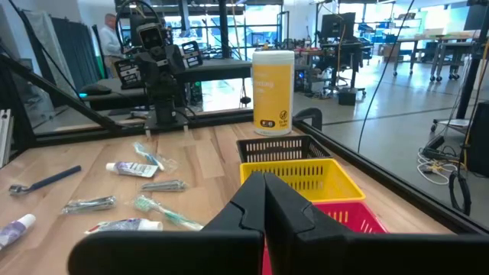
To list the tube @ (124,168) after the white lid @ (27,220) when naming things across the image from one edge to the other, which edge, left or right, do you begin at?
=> left
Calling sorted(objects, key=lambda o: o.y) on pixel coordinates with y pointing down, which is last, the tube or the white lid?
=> the white lid
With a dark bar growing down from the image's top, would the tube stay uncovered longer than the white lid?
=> no
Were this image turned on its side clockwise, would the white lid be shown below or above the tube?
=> above
